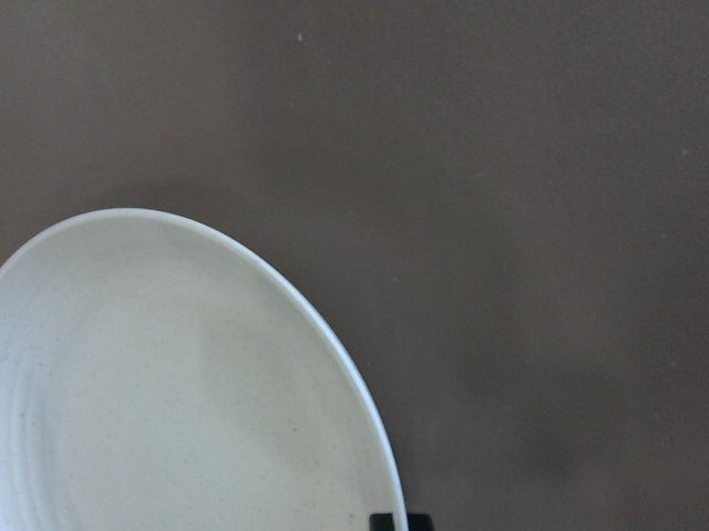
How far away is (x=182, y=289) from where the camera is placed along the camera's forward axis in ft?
0.615

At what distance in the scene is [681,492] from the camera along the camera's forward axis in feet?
0.478

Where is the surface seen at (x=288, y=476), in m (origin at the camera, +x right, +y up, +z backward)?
(-0.024, -0.076, -0.182)

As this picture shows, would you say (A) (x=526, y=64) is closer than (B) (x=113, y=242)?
Yes

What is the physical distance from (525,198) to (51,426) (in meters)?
0.219

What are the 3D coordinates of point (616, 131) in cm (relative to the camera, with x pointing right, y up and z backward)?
(7.2, 3.7, -14.1)

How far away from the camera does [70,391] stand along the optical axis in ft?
0.726

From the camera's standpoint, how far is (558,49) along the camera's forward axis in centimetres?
14.4

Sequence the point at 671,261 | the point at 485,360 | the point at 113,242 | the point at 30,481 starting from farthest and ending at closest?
the point at 30,481 → the point at 113,242 → the point at 485,360 → the point at 671,261

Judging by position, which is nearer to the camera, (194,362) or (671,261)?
(671,261)

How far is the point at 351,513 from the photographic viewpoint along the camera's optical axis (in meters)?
0.172

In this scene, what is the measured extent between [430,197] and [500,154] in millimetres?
25

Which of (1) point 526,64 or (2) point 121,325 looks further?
(2) point 121,325

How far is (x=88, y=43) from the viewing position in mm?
207

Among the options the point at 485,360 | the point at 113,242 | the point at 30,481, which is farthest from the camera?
the point at 30,481

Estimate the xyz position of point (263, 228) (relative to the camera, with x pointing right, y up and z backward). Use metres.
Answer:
(-0.034, 0.013, -0.188)

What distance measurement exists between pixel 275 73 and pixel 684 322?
0.488 feet

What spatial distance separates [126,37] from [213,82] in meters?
0.045

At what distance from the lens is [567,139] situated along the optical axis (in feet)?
0.480

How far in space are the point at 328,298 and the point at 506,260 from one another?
62 millimetres

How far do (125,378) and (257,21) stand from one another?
0.486ft

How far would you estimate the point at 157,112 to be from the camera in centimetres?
19.8

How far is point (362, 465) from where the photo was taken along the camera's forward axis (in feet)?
0.552
